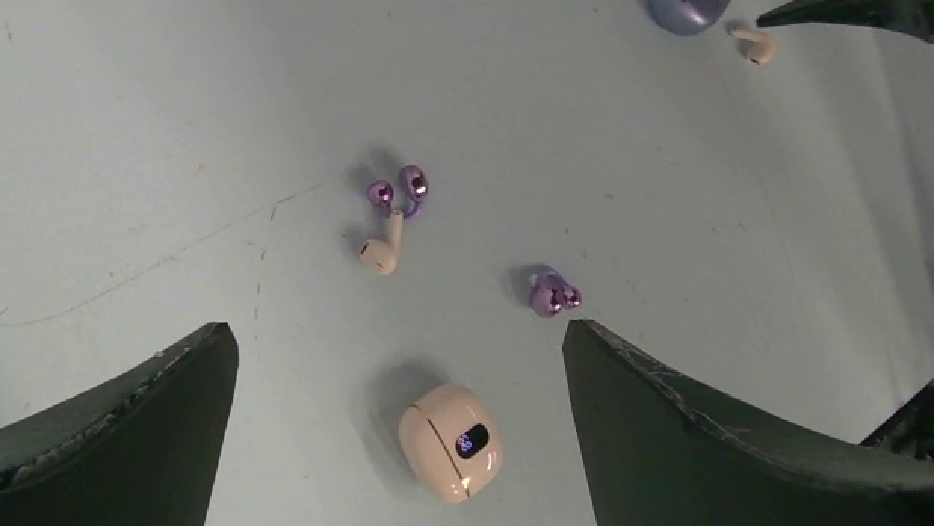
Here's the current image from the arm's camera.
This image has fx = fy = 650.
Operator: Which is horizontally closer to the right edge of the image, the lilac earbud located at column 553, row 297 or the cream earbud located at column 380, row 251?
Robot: the lilac earbud
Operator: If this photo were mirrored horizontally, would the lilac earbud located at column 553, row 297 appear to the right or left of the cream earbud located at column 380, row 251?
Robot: left
